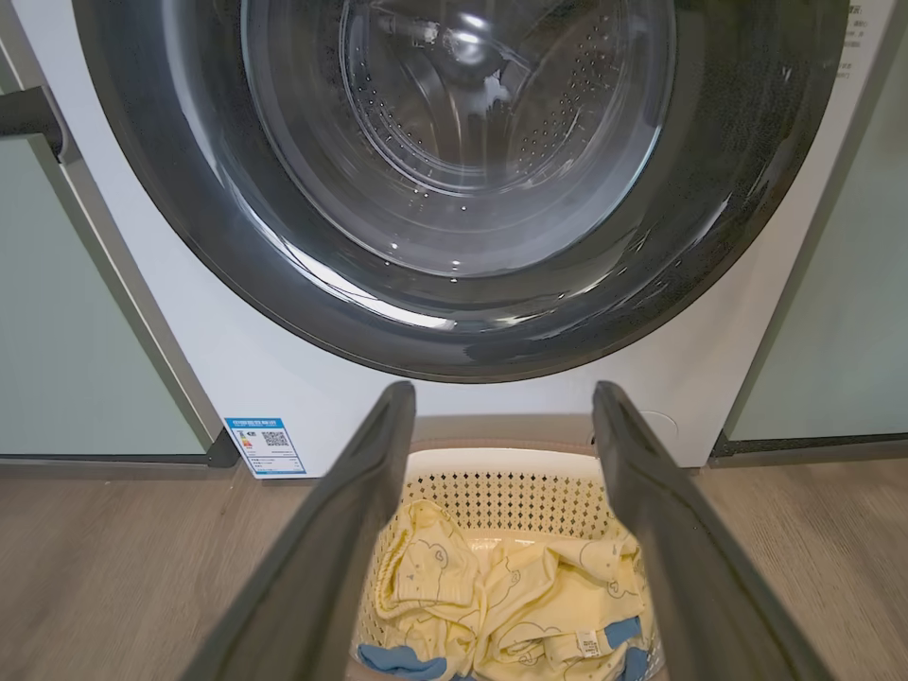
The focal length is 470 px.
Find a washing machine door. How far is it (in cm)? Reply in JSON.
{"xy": [470, 341], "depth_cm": 42.3}
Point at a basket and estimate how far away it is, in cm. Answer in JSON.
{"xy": [509, 462], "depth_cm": 51.5}
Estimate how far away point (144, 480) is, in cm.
65.8
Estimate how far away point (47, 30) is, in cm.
28.9
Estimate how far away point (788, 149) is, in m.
0.313
